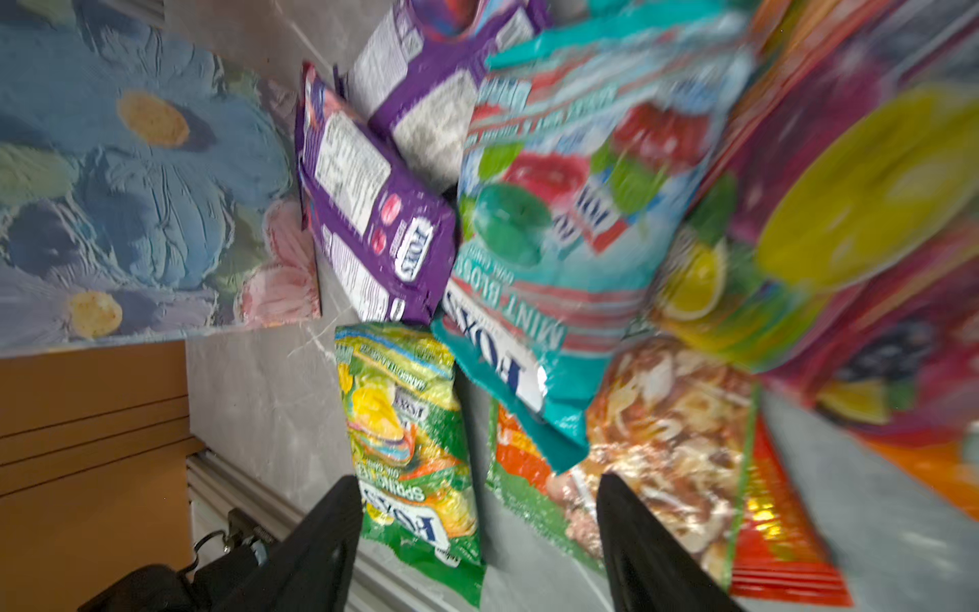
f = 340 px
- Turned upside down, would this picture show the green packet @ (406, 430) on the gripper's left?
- no
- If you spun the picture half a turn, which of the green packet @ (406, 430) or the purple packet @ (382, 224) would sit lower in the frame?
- the purple packet
